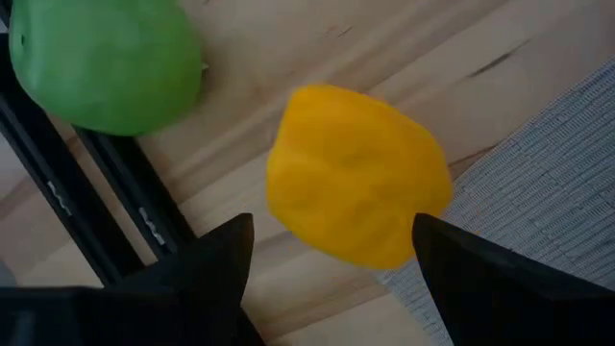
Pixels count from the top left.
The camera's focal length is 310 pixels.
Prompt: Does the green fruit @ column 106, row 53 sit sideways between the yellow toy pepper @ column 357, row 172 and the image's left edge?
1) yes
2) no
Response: 1

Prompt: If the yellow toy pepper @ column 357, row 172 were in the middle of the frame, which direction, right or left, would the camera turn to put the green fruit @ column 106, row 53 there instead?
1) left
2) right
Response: 1

